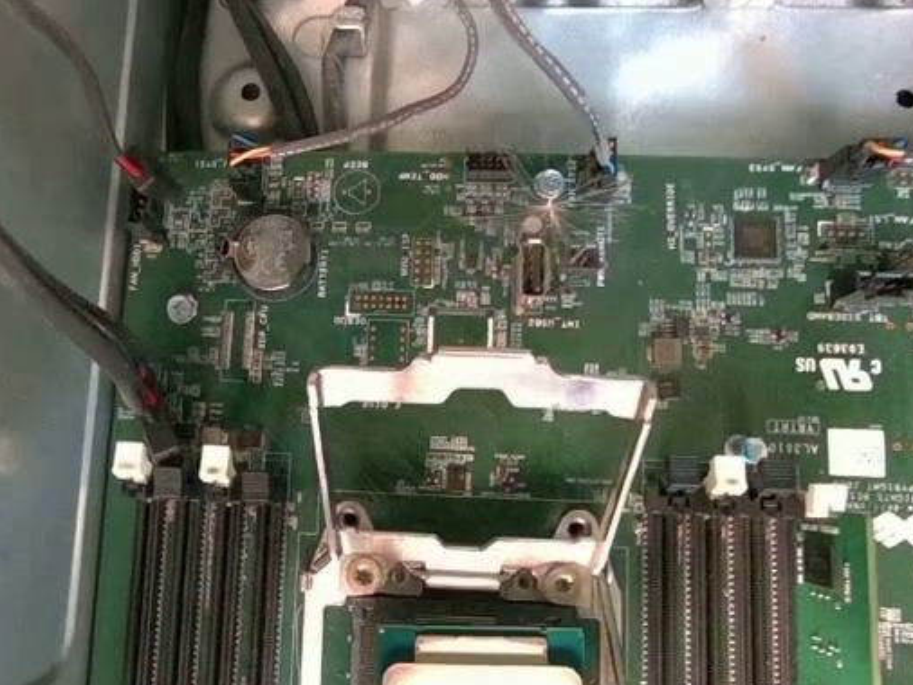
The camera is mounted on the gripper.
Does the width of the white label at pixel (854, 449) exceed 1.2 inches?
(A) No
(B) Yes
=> A
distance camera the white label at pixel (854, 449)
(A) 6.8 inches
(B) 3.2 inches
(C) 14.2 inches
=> A
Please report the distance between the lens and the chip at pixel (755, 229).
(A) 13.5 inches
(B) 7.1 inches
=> B
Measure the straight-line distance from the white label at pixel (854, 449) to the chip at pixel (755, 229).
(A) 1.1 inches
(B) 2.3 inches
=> B
